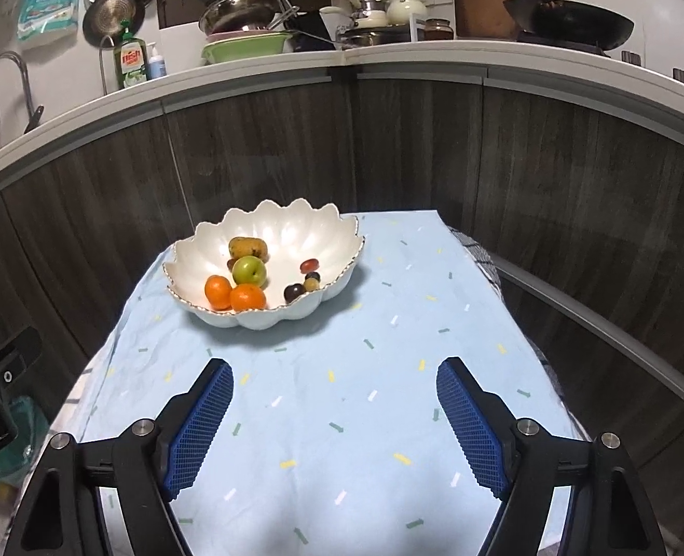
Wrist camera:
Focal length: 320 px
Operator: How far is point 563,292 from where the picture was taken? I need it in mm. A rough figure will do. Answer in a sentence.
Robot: It's 453 mm away.
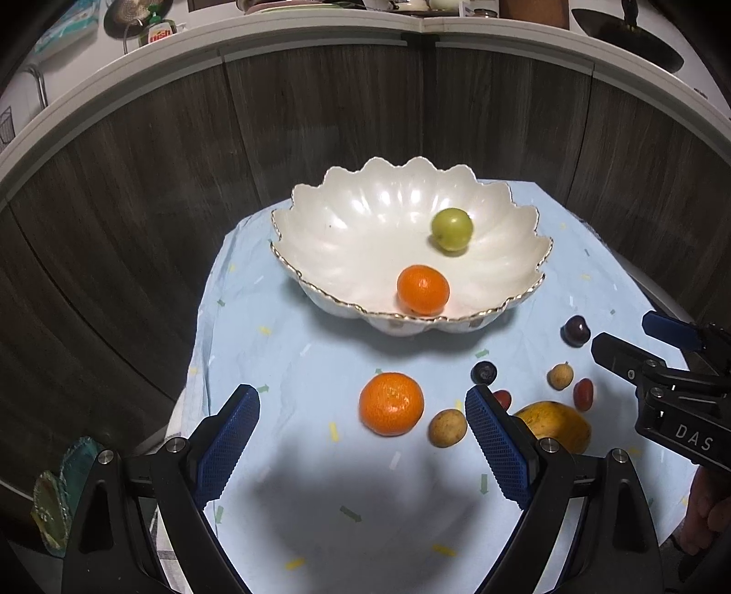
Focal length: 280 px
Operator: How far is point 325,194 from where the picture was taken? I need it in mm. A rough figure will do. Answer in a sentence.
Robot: It's 329 mm away.
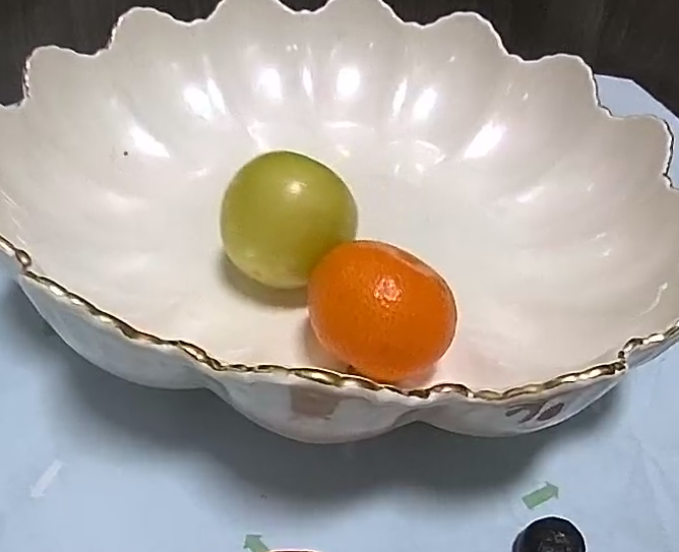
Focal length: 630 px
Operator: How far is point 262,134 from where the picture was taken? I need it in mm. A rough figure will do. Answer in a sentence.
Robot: It's 314 mm away.
